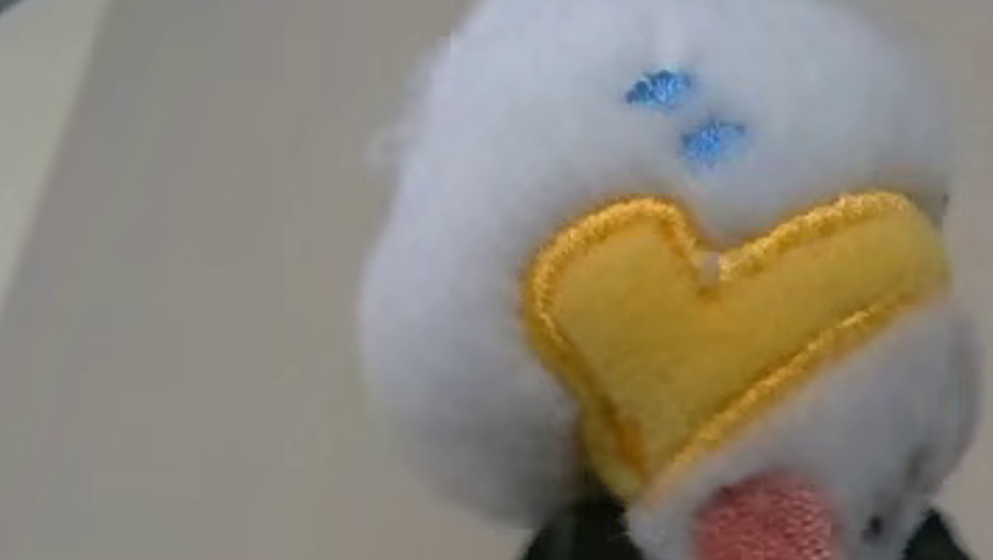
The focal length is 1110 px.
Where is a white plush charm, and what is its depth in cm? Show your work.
Position in the image: (658, 281)
Endpoints: (366, 364), (939, 484)
Apparent size = sqrt((939 - 366)**2 + (484 - 364)**2) = 585 px
Actual size ~ 3.9 cm
Depth = focal length * actual size / apparent size = 1110 * 3.9 / 585 = 7.4 cm
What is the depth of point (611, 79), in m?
0.075
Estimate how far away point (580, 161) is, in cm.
7.2
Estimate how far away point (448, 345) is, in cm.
7.3
